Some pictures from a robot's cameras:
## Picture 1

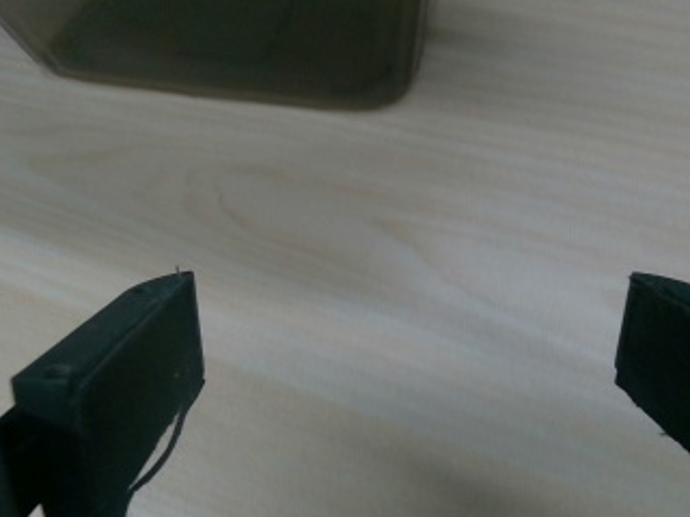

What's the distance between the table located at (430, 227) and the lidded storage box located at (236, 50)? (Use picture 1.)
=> 111mm
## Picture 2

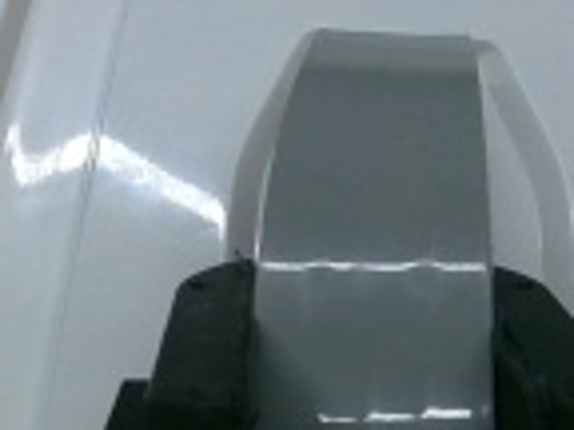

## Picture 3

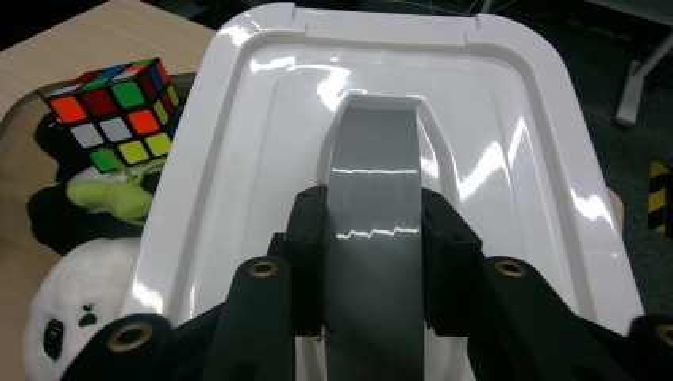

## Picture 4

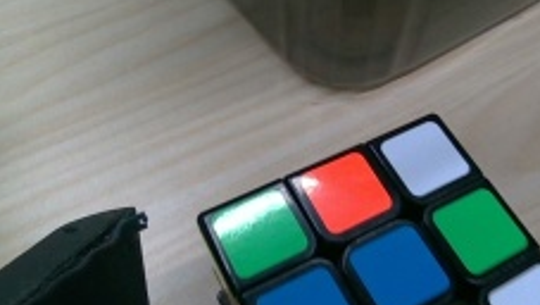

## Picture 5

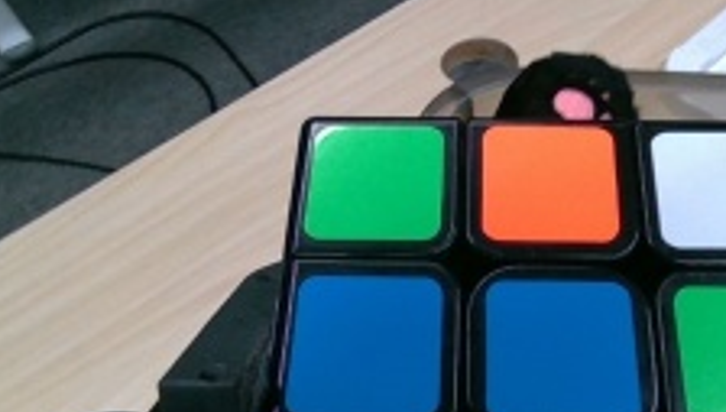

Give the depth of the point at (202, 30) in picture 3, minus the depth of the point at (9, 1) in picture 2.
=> 345mm
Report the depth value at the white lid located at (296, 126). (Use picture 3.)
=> 143mm
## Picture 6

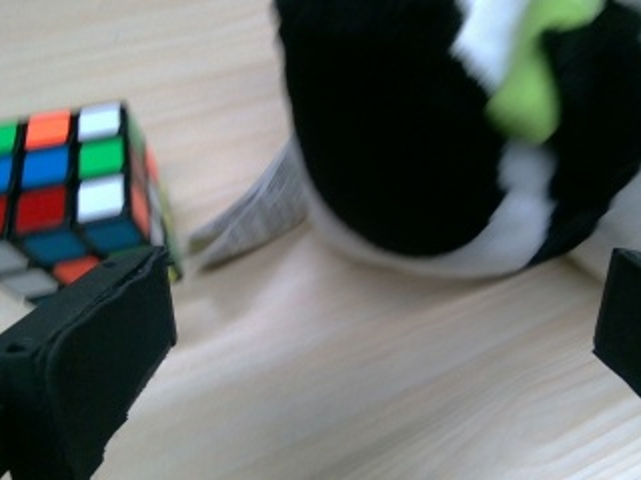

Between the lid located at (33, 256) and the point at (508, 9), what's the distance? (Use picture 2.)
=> 117mm
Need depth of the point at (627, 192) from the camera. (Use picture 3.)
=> 1249mm
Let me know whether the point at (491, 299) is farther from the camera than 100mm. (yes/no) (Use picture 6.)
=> Yes
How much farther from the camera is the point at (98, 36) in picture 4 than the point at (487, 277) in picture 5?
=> 127mm
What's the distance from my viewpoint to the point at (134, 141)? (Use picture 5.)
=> 1444mm
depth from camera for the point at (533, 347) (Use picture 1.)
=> 152mm
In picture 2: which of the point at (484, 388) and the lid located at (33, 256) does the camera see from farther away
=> The lid located at (33, 256)
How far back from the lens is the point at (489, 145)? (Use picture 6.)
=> 121mm
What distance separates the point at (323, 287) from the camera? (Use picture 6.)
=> 188mm
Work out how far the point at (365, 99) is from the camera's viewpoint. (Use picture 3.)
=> 152mm
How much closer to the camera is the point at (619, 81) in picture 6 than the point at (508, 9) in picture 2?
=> 88mm
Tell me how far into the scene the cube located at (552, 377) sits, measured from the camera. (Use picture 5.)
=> 73mm
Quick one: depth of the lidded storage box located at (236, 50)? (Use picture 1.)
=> 199mm
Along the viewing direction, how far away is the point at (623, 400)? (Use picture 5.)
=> 71mm
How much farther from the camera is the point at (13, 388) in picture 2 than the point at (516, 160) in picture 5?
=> 65mm
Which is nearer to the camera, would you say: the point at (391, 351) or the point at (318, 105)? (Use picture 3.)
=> The point at (391, 351)
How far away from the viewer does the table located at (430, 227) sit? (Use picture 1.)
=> 178mm
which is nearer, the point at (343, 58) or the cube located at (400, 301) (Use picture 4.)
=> The cube located at (400, 301)
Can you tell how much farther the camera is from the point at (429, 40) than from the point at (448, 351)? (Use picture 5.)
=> 404mm
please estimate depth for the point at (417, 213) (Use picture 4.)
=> 98mm
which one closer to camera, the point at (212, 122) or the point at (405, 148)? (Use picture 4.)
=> The point at (405, 148)
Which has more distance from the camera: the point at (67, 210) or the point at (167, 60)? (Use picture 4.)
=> The point at (167, 60)
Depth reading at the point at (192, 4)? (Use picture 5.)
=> 1721mm
